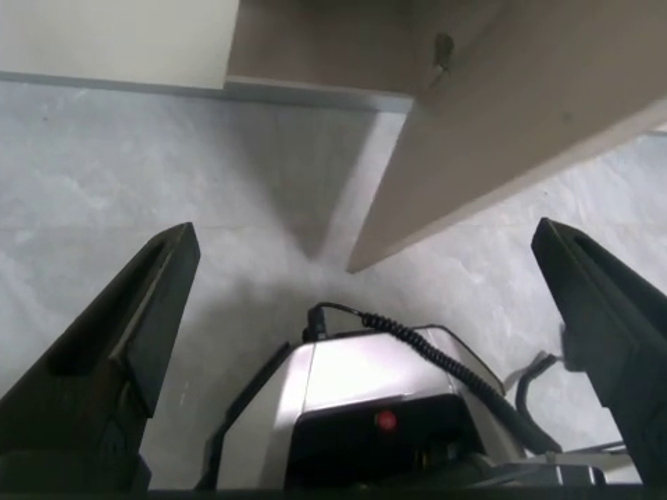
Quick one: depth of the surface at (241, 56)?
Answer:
About 32 in.
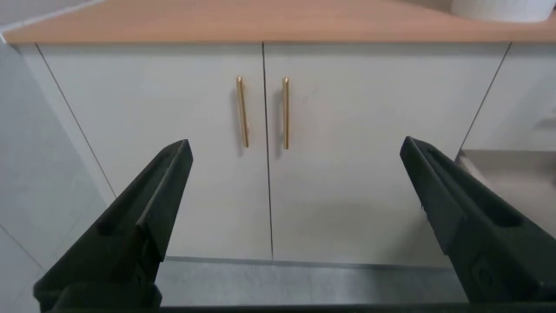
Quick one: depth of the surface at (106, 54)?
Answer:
About 19 in.
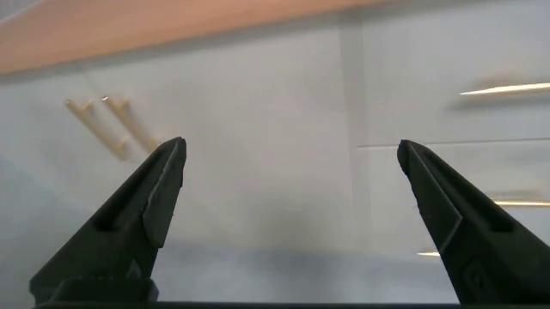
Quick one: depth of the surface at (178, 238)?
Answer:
About 35 in.
